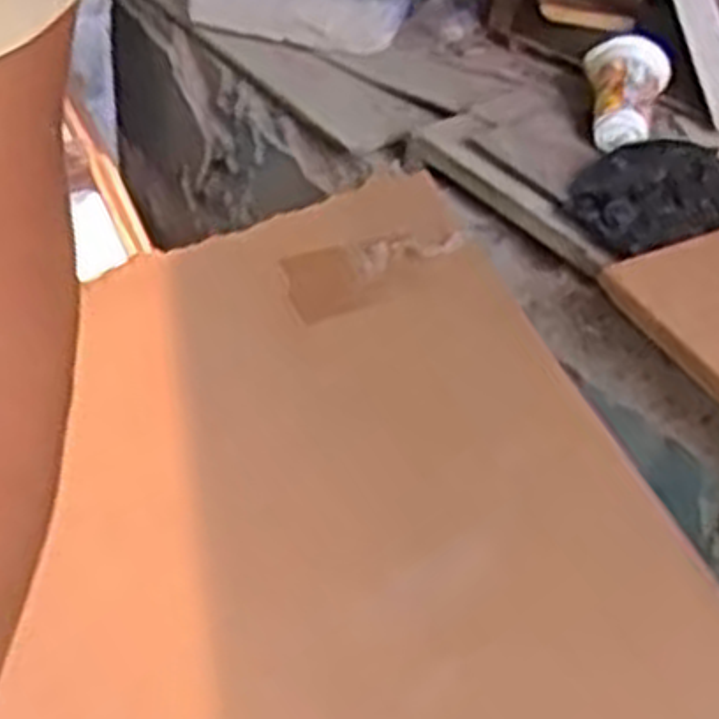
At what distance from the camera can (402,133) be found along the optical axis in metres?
1.136

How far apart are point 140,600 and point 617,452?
0.417 m

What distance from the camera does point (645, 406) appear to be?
93.7cm

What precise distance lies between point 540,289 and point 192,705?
52.1cm

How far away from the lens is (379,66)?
3.955 feet

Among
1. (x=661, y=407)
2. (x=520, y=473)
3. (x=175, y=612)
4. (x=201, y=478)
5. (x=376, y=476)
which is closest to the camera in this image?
(x=175, y=612)

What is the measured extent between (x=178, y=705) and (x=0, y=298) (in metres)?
0.302

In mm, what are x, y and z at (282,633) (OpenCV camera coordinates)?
(-36, 129, 643)

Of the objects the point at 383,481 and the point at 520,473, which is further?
the point at 520,473

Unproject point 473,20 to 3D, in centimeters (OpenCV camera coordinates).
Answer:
(11.0, -32.7, 123.9)

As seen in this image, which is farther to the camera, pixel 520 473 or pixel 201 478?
pixel 520 473

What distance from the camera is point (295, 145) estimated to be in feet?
3.919

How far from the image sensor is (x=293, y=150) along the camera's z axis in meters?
1.196

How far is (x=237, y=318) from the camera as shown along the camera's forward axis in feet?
2.394

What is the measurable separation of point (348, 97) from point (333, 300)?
0.443 meters

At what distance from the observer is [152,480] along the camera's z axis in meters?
0.612

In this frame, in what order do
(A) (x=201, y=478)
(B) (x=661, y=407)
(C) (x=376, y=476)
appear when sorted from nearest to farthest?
1. (A) (x=201, y=478)
2. (C) (x=376, y=476)
3. (B) (x=661, y=407)

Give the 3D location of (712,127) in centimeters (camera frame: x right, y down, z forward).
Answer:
(30.1, -19.6, 109.3)

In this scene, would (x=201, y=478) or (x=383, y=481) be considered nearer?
(x=201, y=478)

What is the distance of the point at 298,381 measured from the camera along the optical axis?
2.426 ft

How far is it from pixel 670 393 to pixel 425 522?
0.275 meters

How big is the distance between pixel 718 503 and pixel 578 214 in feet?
0.783

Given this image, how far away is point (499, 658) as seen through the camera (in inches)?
27.75
